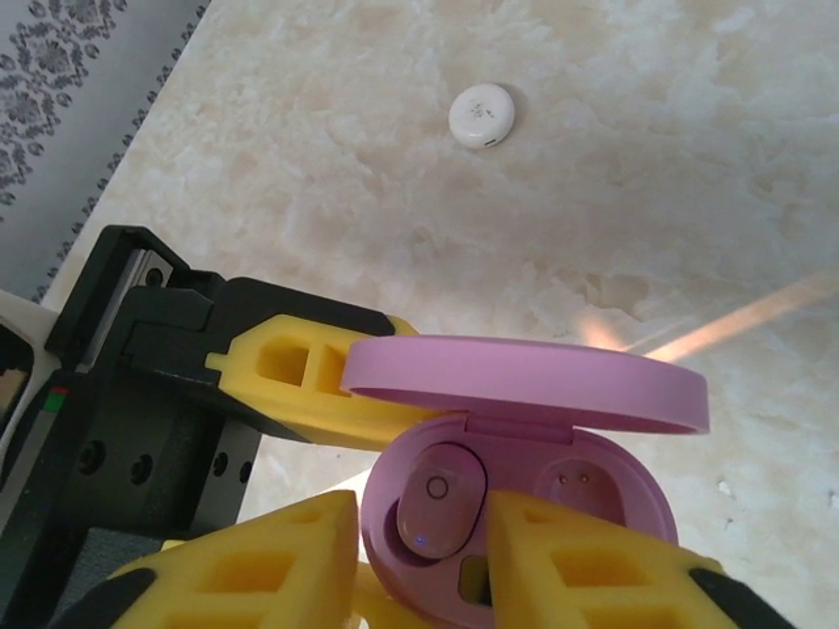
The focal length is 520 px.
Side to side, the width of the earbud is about 0.6 in.
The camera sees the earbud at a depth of 3.9 in.
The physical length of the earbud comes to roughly 0.8 in.
